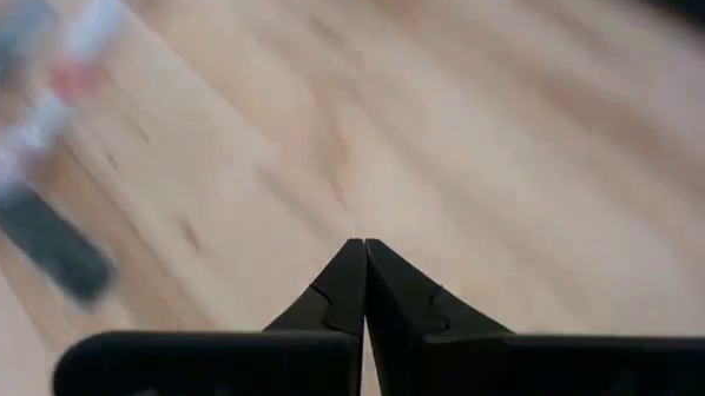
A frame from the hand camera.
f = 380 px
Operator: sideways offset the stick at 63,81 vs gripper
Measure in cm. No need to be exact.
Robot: From here, 21 cm to the left.
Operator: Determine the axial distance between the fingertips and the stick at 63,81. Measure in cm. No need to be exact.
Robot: That'd be 20 cm.
